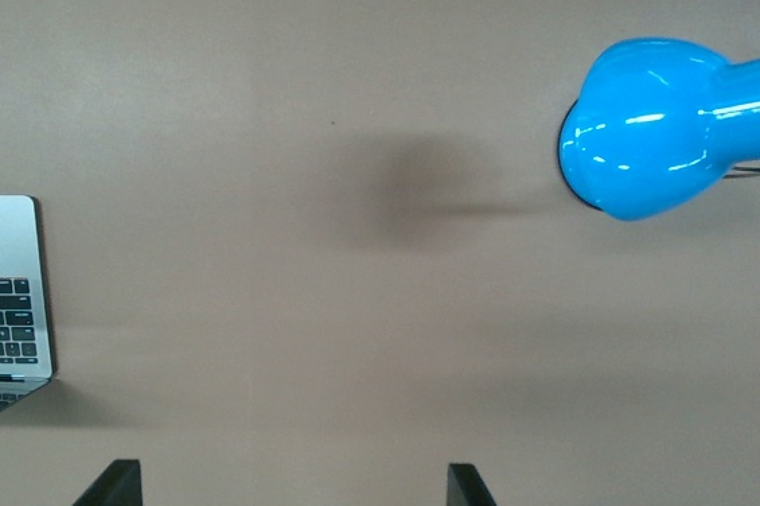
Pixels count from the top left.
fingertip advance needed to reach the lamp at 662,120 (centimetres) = 16
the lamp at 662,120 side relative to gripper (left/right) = right
